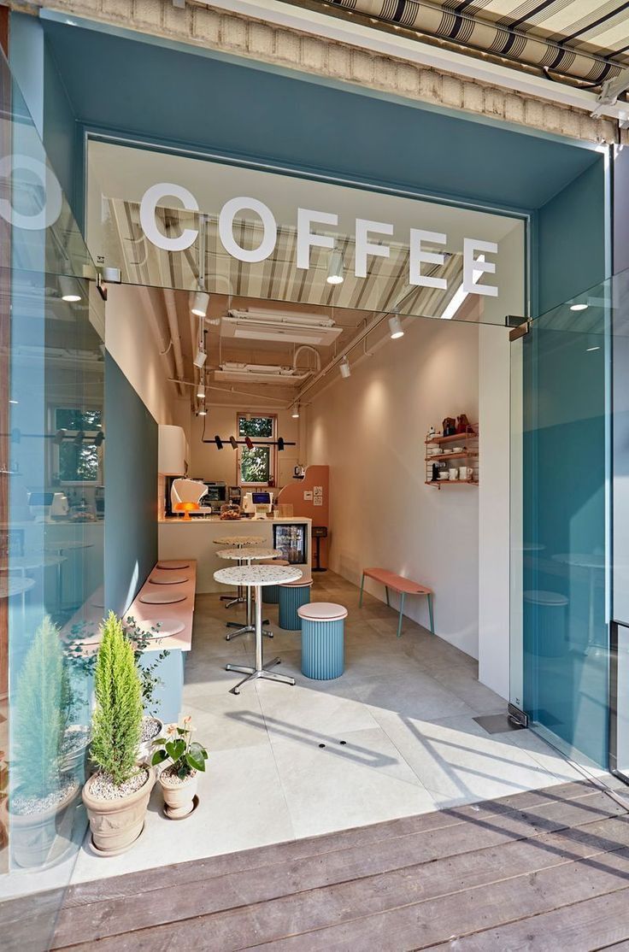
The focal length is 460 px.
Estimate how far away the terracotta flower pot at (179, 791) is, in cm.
211.9
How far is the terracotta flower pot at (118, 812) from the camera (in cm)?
190.7
